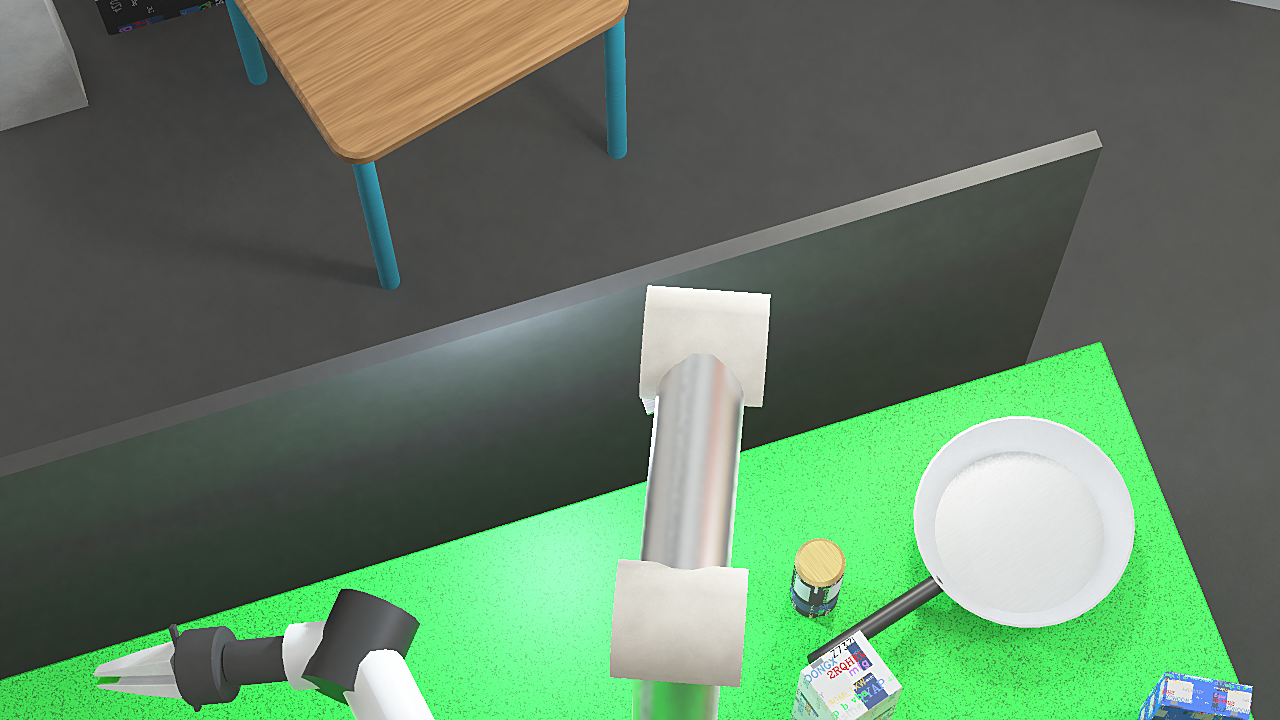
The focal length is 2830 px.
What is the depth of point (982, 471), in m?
3.135
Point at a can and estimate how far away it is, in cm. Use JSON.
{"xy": [817, 578], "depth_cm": 295.8}
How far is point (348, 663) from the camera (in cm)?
278.9
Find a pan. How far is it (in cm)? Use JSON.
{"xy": [1015, 527], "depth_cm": 311.3}
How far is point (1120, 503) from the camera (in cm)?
309.1
